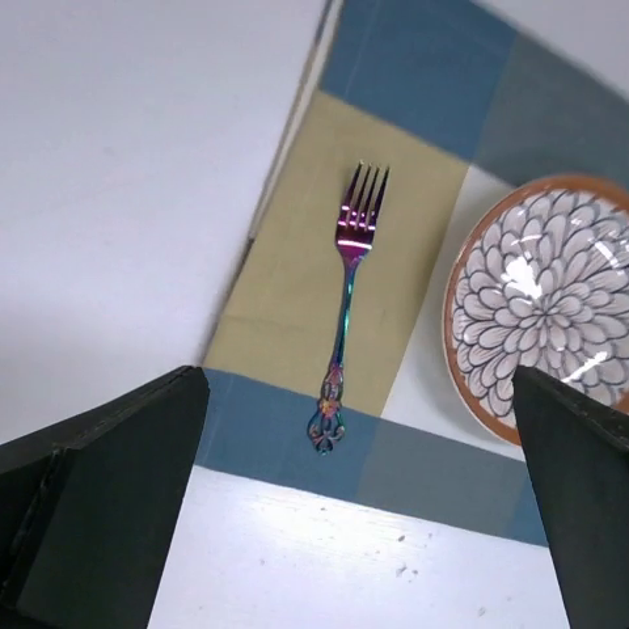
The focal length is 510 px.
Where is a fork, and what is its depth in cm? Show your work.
Location: (358, 210)
Edges: (319, 452), (368, 164)
Apparent span = sqrt((368 - 319)^2 + (452 - 164)^2) = 292 px
Real span: about 20.4 cm
Depth = focal length * real span / apparent span = 510 * 20.4 / 292 = 35.6 cm
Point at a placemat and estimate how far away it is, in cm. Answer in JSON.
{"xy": [434, 91], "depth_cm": 35.7}
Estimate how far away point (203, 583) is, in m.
0.357
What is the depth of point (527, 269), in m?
0.392
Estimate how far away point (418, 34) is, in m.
0.349
